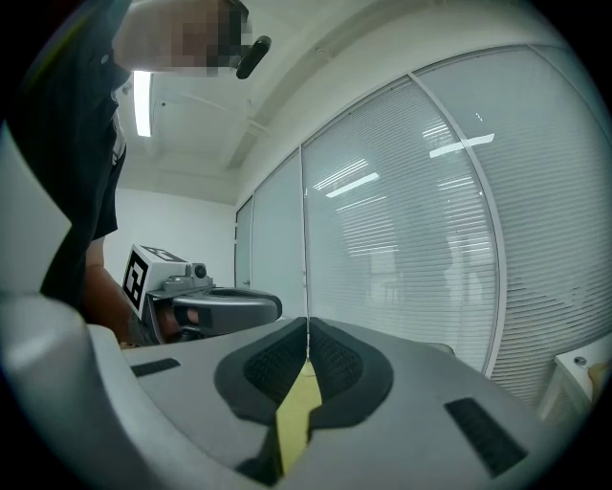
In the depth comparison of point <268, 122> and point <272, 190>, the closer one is point <272, 190>.
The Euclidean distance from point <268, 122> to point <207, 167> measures 1.5 m.
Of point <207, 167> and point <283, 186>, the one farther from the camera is point <207, 167>.
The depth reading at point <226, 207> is 2.6 m.
